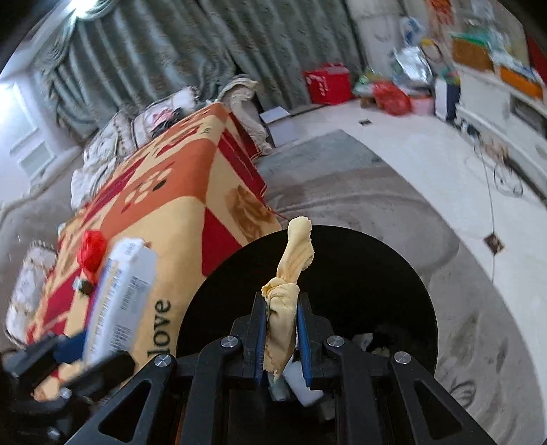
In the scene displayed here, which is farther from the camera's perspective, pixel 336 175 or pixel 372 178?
pixel 336 175

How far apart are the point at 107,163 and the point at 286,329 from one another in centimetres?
201.6

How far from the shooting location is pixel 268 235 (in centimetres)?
20.4

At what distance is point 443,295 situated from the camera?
0.477 metres

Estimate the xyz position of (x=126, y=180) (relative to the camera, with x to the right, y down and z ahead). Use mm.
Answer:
(-476, -148, 588)

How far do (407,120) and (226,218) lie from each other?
4.814 feet

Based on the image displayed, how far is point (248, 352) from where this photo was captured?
6.9 centimetres

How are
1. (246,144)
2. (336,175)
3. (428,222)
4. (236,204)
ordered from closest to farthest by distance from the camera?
(236,204)
(428,222)
(336,175)
(246,144)

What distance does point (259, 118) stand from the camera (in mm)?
1465

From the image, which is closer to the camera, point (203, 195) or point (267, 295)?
point (267, 295)

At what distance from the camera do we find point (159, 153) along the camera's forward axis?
1.979 ft

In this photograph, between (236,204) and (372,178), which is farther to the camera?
(372,178)

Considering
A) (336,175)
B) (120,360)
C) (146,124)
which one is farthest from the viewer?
(146,124)

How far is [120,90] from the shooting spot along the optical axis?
4.424 ft

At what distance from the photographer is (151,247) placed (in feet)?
0.821

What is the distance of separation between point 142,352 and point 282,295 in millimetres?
153

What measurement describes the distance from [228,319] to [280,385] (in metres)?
0.137

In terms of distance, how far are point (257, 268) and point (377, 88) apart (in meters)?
1.701

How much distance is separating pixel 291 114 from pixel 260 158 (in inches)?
28.19

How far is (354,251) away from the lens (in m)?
0.178

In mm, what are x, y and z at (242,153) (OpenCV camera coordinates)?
(-108, -244, 739)

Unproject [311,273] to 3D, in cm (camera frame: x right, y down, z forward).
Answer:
(3.7, 5.0, 20.8)

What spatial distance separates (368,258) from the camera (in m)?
0.169
